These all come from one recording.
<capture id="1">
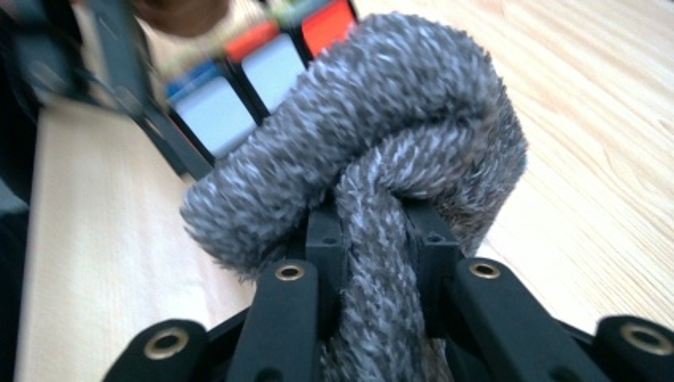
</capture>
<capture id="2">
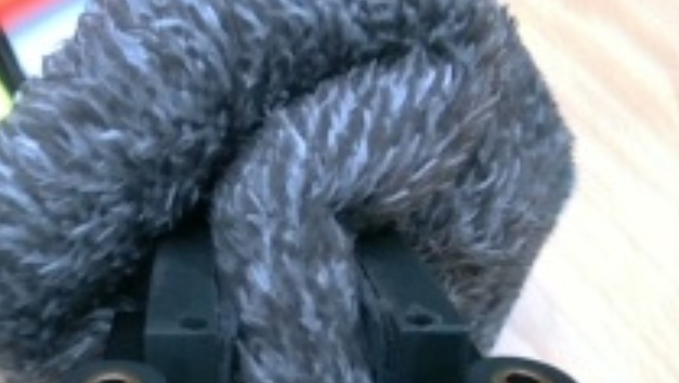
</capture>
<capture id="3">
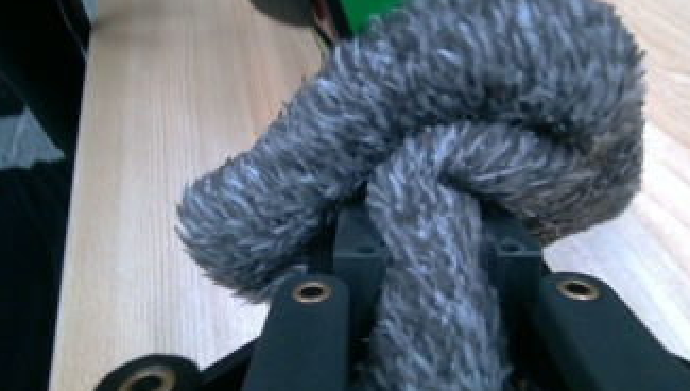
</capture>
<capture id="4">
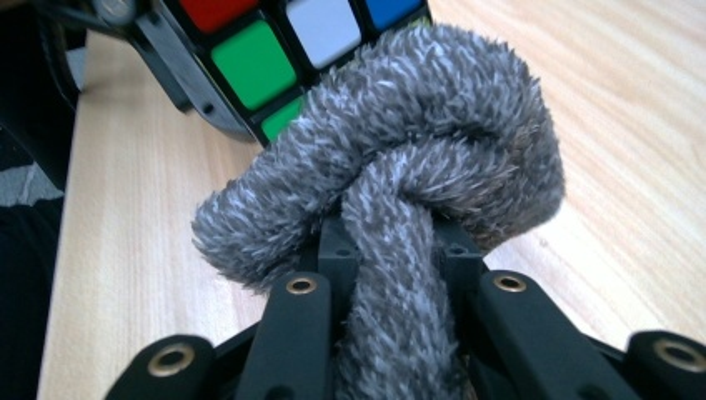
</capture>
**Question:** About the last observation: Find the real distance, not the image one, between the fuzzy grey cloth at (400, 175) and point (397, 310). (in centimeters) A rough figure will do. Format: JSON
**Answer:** {"estimate_cm": 3}

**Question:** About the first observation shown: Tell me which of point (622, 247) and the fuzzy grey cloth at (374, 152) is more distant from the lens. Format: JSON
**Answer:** {"estimate": "point (622, 247)"}

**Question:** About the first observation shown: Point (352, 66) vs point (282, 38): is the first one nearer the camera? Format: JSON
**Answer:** {"estimate": true}

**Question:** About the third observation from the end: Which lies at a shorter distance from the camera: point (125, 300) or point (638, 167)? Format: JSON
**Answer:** {"estimate": "point (125, 300)"}

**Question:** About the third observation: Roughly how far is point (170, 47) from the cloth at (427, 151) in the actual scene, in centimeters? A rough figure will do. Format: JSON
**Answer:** {"estimate_cm": 22}

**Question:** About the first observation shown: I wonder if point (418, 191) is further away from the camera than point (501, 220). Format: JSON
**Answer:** {"estimate": false}

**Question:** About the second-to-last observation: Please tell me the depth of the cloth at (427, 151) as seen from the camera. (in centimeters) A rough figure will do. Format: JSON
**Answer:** {"estimate_cm": 8}

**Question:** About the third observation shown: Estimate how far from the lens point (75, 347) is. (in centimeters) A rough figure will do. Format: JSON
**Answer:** {"estimate_cm": 17}

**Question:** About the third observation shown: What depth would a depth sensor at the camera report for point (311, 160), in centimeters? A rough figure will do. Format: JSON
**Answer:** {"estimate_cm": 8}

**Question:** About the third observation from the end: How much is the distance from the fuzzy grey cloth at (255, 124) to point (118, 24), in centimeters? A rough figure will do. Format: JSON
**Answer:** {"estimate_cm": 2}

